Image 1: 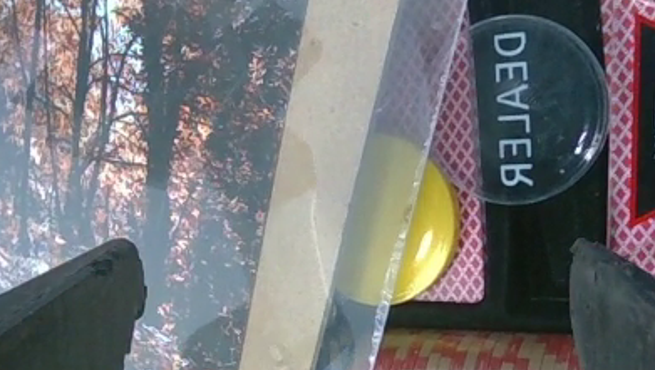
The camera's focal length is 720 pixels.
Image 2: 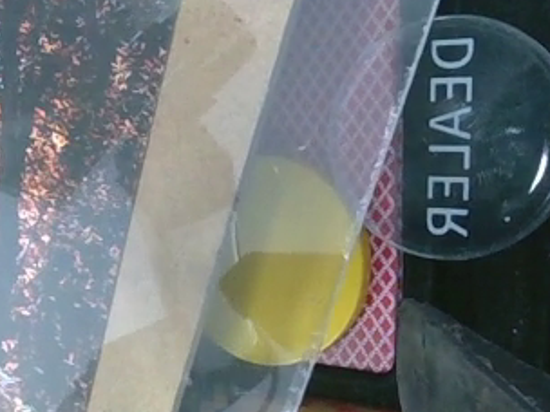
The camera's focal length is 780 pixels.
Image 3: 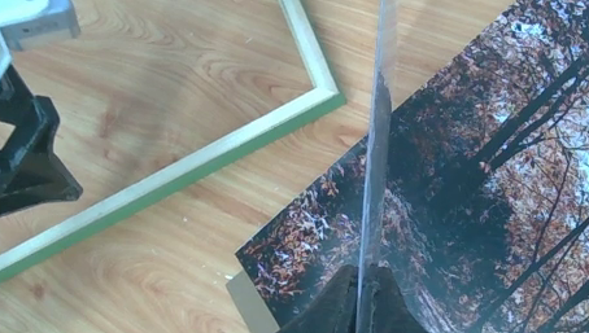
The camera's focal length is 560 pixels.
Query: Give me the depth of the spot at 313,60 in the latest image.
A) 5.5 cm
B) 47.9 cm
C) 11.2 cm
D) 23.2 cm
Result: B
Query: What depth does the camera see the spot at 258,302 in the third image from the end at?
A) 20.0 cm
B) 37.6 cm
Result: A
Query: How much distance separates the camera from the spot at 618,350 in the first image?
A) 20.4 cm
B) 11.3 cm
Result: B
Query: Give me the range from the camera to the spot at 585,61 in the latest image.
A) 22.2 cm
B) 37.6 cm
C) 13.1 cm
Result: B
